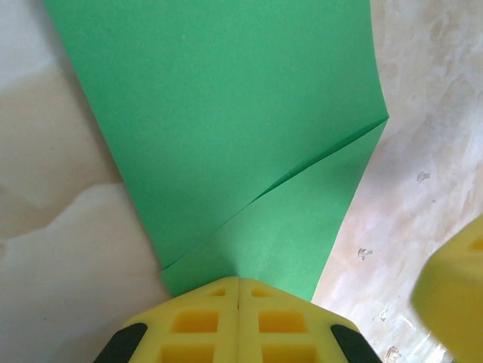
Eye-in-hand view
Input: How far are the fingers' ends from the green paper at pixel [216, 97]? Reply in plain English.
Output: The separation between the fingertips and the green paper at pixel [216, 97] measures 59 mm.
